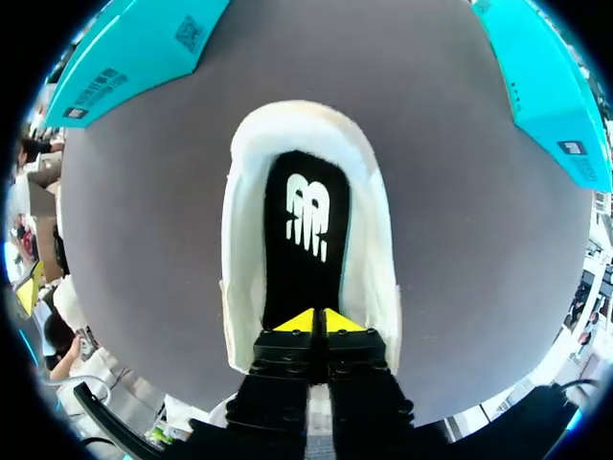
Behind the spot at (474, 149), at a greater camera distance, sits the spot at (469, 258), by 2.6cm.
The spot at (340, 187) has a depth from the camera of 12.4cm.
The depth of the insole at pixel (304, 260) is 13.5cm.
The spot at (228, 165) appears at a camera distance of 16.6cm.
